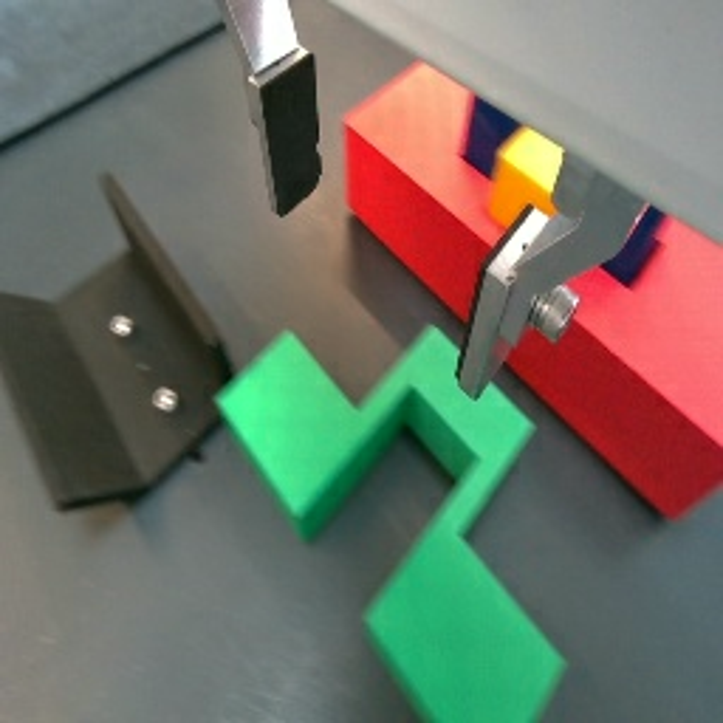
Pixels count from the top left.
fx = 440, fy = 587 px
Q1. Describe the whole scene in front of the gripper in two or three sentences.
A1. Two metal gripper fingers, one with a dark pad, reach in over a dark grey surface. Below them lies an angular green piece with a notch in it, with a long red block holding yellow and dark blue parts to the right. On the left is a black angled bracket with two silver screws.

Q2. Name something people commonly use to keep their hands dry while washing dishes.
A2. Rubber gloves

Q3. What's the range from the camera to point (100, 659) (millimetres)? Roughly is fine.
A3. 191 millimetres.

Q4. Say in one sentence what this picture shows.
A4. It shows a robot gripper's view of a dark work surface with a green zigzag-shaped piece, a red block with coloured parts in it, and a black bracket.

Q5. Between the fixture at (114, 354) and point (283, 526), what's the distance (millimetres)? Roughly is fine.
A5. 125 millimetres.

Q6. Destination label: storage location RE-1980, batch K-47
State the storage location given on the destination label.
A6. RE-1980

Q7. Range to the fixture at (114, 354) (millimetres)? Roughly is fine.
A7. 249 millimetres.

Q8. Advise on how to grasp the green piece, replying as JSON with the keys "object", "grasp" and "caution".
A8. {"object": "green angular piece", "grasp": "close the fingers on two opposite parallel side faces of one arm", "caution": "keep the fingers clear of the red block and the black bracket nearby"}

